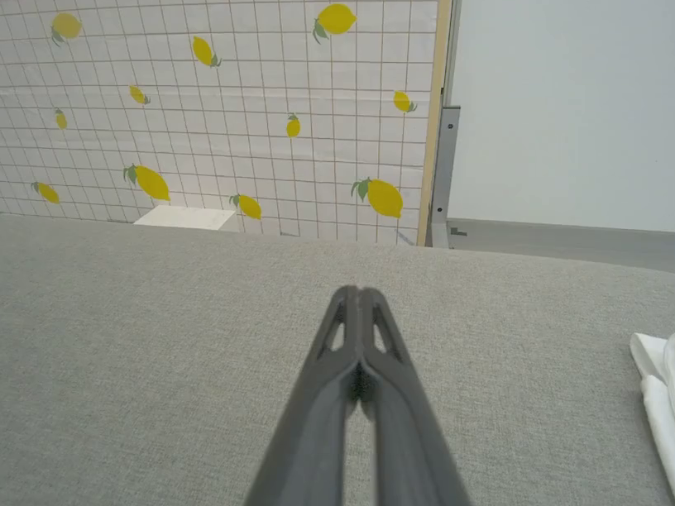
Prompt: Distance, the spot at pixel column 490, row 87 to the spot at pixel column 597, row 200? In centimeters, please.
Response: Approximately 39.7 cm.

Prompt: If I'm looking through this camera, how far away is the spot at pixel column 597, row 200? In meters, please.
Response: Approximately 1.004 m.

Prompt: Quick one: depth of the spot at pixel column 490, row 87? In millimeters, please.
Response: Approximately 922 mm.

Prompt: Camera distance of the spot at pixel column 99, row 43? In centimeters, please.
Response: Approximately 88.8 cm.

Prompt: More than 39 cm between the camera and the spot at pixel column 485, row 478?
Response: No.

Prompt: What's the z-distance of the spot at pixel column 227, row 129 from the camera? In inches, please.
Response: Approximately 36.7 in.

